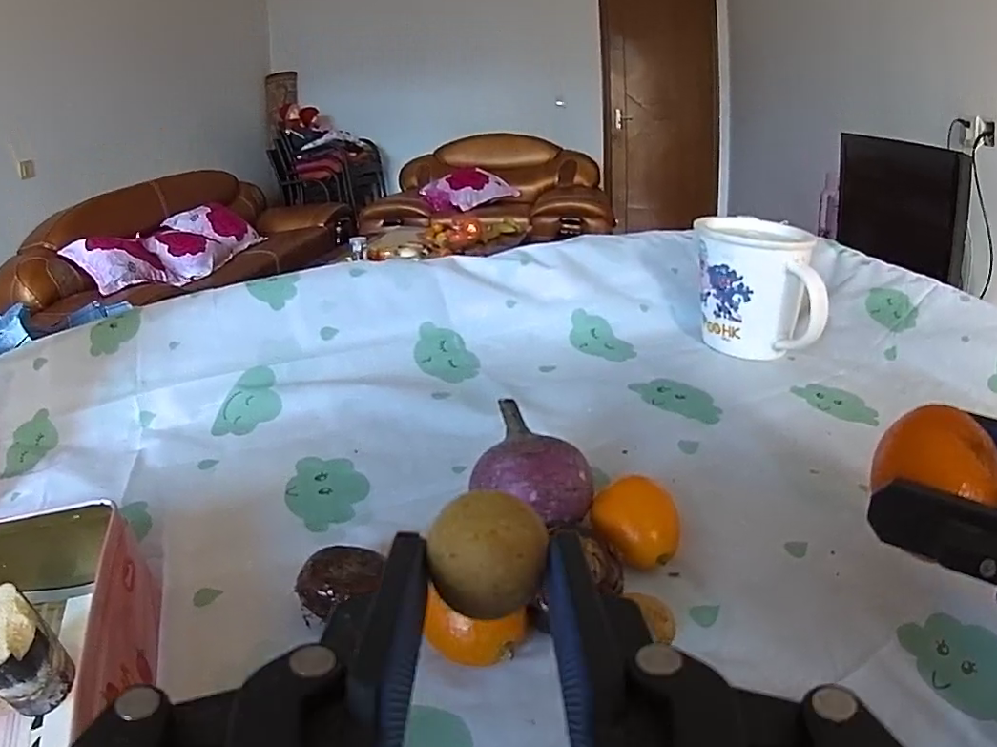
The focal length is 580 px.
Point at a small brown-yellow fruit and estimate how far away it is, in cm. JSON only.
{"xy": [489, 540], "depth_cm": 11.0}
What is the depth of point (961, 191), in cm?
100.4
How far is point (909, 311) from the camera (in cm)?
39.3
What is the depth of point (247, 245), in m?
2.81
